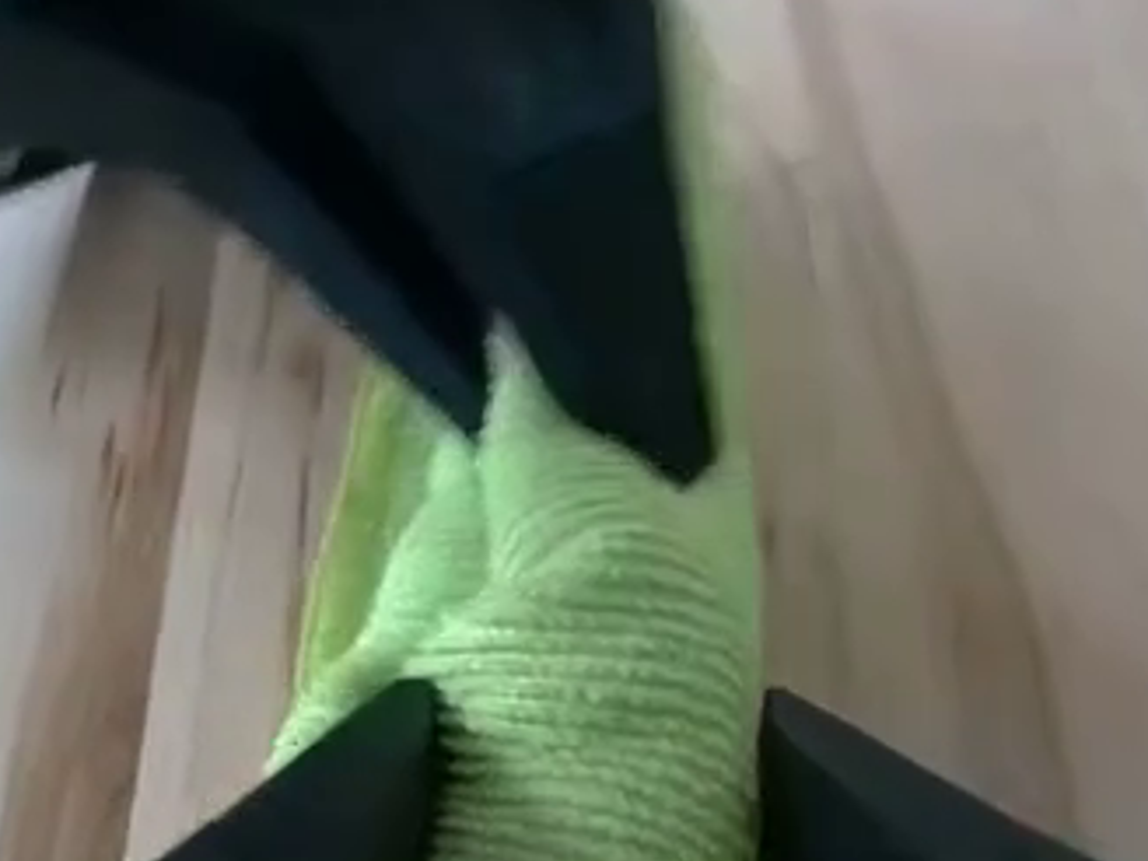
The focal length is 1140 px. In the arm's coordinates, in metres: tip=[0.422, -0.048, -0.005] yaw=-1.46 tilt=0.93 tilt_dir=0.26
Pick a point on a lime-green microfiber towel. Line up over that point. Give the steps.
Lime-green microfiber towel: at (537, 582)
Going straight down, the gripper lands at: (607, 742)
Offset right in the picture ~ -0.003 m
Offset up in the picture ~ 0.008 m
Picture right, in the arm's axes = (cos(yaw), sin(yaw)) = (cos(-1.46), sin(-1.46)) = (0.111, -0.994)
Picture up, in the arm's axes = (-sin(yaw), cos(yaw)) = (0.994, 0.111)
Move = offset right * picture right + offset up * picture up = -0.003 * (0.111, -0.994) + 0.008 * (0.994, 0.111) = (0.008, 0.004) m
New position = tip + move = (0.422, -0.048) + (0.008, 0.004) = (0.430, -0.044) m
Distance to move = sqrt(0.008**2 + 0.004**2) = 0.009 m
Lined up already (within 0.02 m)? 0.009 < 0.02, so yes
